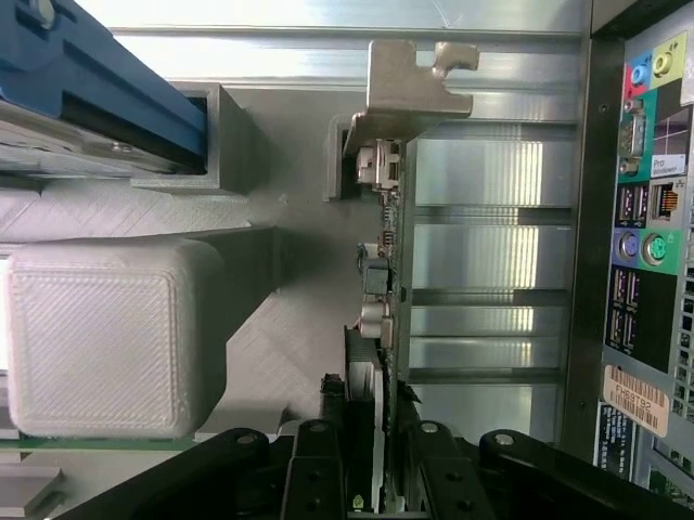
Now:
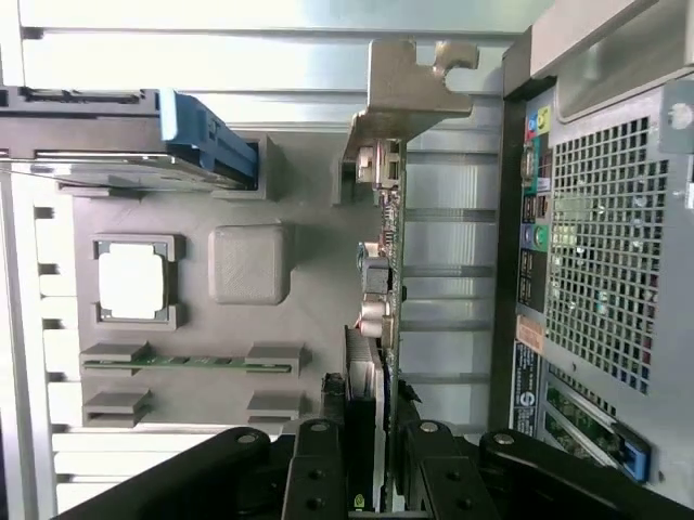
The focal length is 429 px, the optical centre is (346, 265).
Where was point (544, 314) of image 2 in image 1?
[672, 376]
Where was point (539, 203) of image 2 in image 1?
[655, 195]
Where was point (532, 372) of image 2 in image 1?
[625, 447]
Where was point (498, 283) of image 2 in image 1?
[574, 315]
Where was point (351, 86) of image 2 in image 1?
[357, 22]
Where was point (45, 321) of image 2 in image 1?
out of view
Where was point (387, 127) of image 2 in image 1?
on the gripper
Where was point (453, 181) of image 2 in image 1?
[503, 165]
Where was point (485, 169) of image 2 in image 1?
[554, 147]
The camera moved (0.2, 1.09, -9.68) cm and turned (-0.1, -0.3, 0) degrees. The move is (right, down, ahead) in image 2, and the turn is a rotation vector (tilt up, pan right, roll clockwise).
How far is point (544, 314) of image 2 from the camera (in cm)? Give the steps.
In image 1: (672, 376)
Lens distortion: small
Corrected for the turn = (672, 376) rotated by (0.1, 0.3, 0) degrees = (675, 376)
Disparity in x = 675 - 544 = 131 px
Pixels from centre = 675 - 346 = 329 px
Depth = (focal length * move right - pixels from centre * move ahead) / disparity = (429 * 0.2 - 329 * (-9.68)) / 131 = (85.8 - (-3184.72)) / 131 = 3270.52 / 131 = 25.0 cm
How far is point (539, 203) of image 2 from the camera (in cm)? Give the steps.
In image 1: (655, 195)
Lens distortion: small
Corrected for the turn = (655, 195) rotated by (0.1, 0.3, 0) degrees = (659, 194)
Disparity in x = 659 - 539 = 120 px
Pixels from centre = 659 - 346 = 313 px
Depth = (focal length * move right - pixels from centre * move ahead) / disparity = (429 * 0.2 - 313 * (-9.68)) / 120 = (85.8 - (-3029.84)) / 120 = 3115.64 / 120 = 26.0 cm
